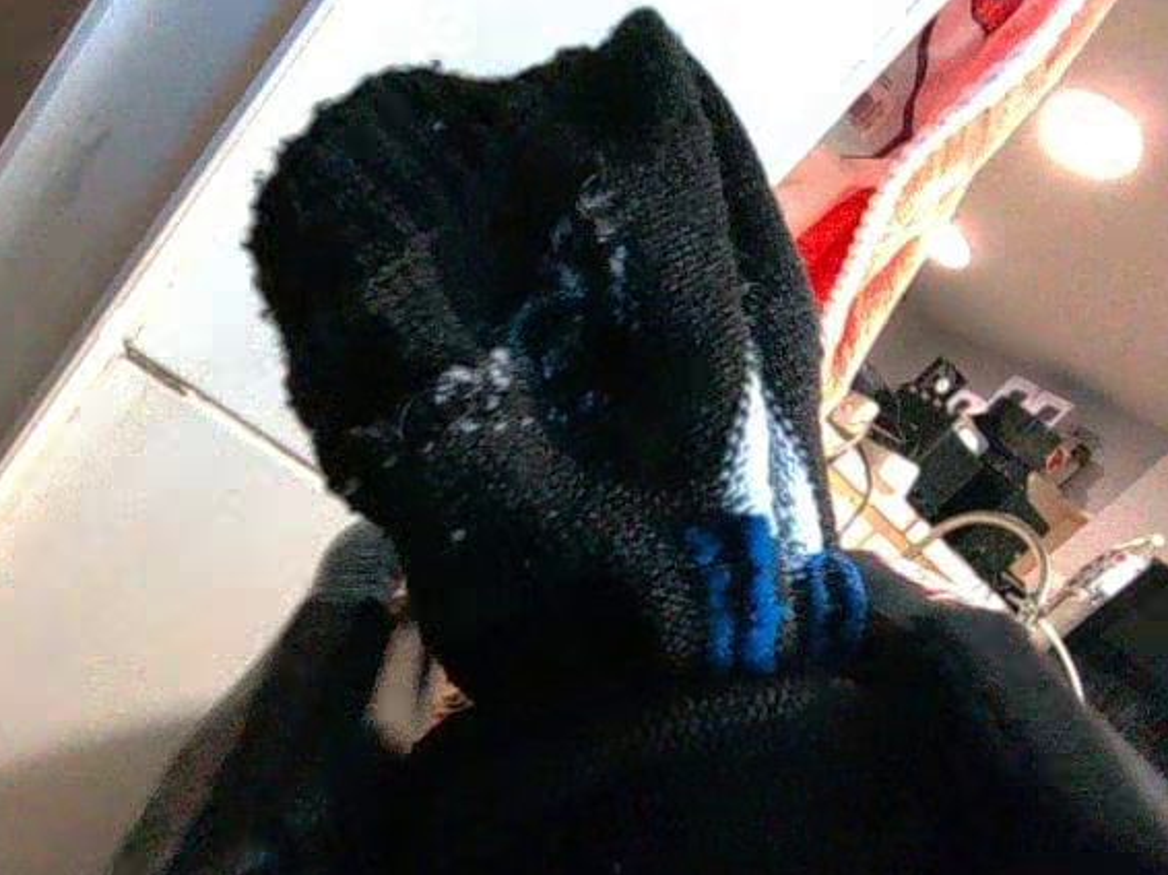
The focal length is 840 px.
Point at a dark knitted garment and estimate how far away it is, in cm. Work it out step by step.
Position in the image: (535, 287)
Edge pixels: (485, 84), (628, 678)
Span in pixels = sqrt((628 - 485)^2 + (678 - 84)^2) = 611 px
Actual span: about 5.1 cm
Depth = focal length * actual span / span in pixels = 840 * 5.1 / 611 = 7.0 cm
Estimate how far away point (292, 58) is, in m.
0.251
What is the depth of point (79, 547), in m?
0.310
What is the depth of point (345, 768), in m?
0.063
